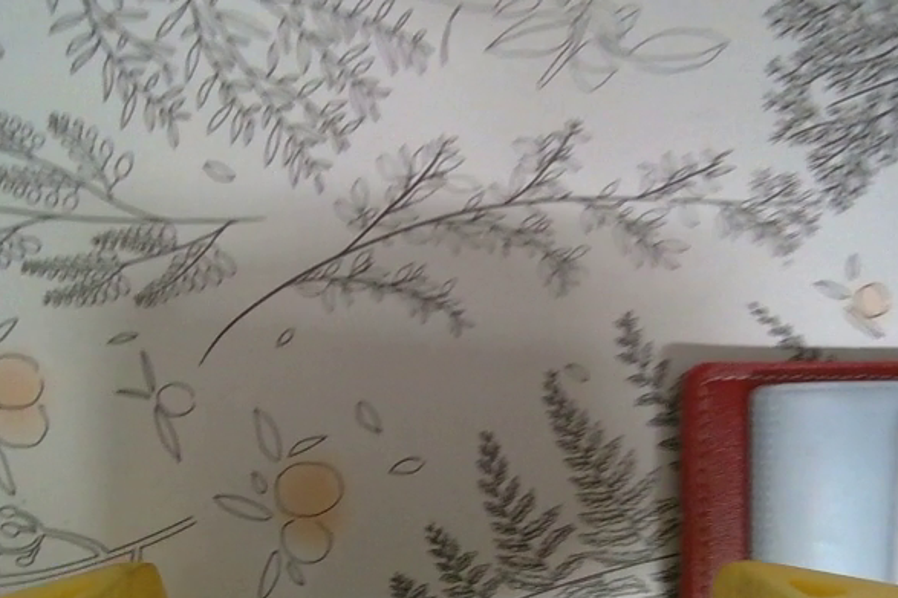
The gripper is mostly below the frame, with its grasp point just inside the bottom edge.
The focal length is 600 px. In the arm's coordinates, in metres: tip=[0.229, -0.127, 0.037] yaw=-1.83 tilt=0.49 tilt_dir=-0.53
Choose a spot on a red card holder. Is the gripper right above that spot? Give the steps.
Red card holder: at (716, 389)
Going straight down, the gripper lands at: (441, 542)
Gap right in the image: about 0.058 m
Gap up in the image: about 0.029 m
Image right, in the arm's axes = (cos(yaw), sin(yaw)) = (cos(-1.83), sin(-1.83)) = (-0.256, -0.967)
Image up, in the arm's axes = (-sin(yaw), cos(yaw)) = (0.967, -0.256)
Move = gap right * image right + gap up * image up = 0.058 * (-0.256, -0.967) + 0.029 * (0.967, -0.256) = (0.013, -0.064) m
Target = tip + move = (0.229, -0.127) + (0.013, -0.064) = (0.242, -0.191) m
Distance to move = sqrt(0.013^2 + (-0.064)^2) = 0.065 m
Lined up (within 0.02 m)? 0.065 >= 0.02, so no
